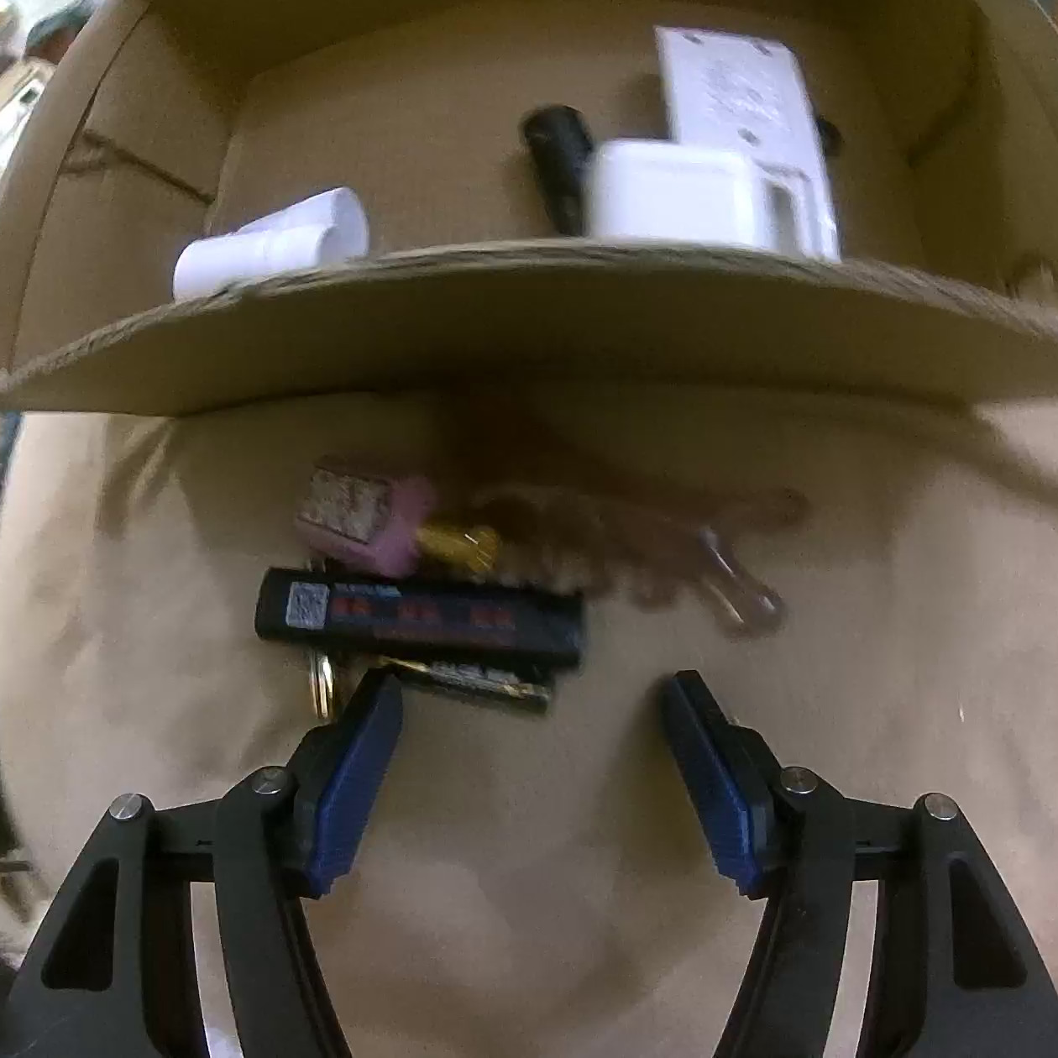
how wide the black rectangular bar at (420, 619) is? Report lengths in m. About 0.019 metres.
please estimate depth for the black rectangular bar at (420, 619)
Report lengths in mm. About 116 millimetres.
